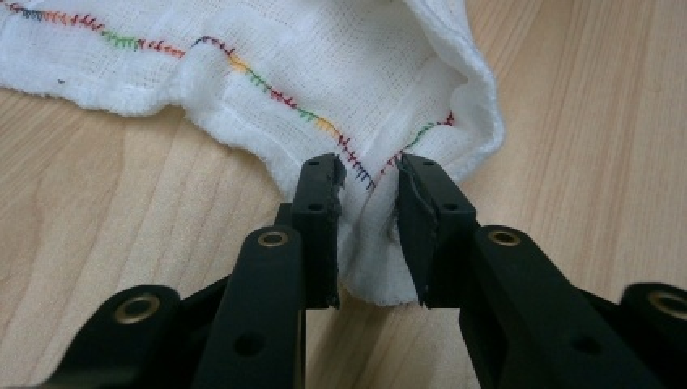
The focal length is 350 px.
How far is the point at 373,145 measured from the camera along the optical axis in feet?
0.348

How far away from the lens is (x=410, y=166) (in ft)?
0.305

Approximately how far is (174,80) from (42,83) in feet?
0.169

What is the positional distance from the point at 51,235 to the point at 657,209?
0.195 m

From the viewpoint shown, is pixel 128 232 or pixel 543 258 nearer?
pixel 543 258

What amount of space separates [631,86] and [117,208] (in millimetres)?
192

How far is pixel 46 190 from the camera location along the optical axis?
4.21 inches

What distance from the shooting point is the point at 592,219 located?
11.6 centimetres

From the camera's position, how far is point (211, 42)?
0.357 feet

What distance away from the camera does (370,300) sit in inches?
3.78

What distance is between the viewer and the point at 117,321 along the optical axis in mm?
55

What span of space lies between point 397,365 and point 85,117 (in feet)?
0.416

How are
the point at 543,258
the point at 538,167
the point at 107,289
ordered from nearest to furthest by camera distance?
the point at 543,258
the point at 107,289
the point at 538,167

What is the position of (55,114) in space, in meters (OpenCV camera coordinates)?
(-0.096, -0.027, 0.116)

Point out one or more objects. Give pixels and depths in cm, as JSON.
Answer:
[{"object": "cloth", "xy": [324, 65], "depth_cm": 11.4}]

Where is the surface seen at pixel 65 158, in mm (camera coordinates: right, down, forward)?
(-88, -11, 111)

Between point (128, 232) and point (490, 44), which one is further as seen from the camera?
point (490, 44)

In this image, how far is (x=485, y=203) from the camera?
0.378 ft
